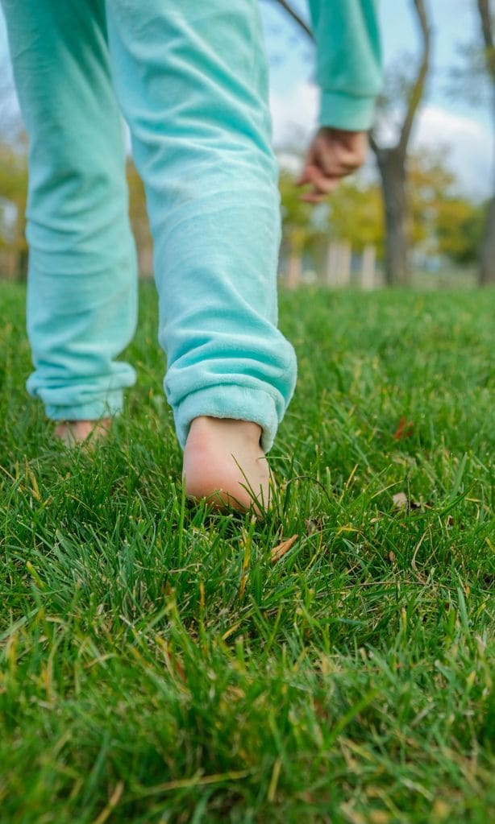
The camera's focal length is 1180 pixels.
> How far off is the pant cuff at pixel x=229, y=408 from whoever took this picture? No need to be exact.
98 centimeters
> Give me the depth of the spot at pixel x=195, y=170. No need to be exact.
102 centimeters
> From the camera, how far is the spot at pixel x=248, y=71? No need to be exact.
104 centimeters
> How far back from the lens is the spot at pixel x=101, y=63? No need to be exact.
124 centimeters
